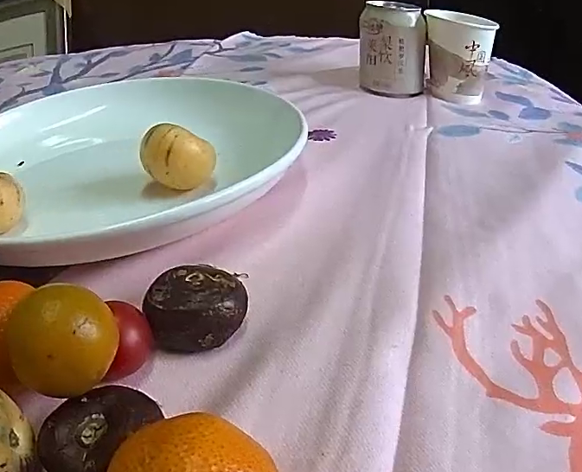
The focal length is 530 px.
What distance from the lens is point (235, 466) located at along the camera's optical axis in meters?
0.117

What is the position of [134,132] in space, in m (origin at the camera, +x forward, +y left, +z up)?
(0.396, 0.116, 0.083)

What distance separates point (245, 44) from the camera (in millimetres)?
674

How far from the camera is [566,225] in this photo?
288mm

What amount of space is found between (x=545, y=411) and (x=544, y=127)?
0.330 metres

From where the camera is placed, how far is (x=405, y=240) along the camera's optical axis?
272mm

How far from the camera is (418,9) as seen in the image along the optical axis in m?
0.483

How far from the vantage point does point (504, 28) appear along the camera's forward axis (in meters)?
1.095

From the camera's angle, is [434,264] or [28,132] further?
[28,132]

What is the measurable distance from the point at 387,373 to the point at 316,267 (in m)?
0.075

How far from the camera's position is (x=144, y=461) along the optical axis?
0.115 m

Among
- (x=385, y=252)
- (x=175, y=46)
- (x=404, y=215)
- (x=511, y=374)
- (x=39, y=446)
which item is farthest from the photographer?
(x=175, y=46)

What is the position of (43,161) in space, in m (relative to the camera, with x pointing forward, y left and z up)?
(0.360, 0.176, 0.062)

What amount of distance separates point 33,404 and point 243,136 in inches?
9.47

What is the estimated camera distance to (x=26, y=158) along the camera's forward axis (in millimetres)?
364

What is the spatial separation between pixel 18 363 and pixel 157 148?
0.546 ft

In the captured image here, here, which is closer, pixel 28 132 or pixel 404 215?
pixel 404 215
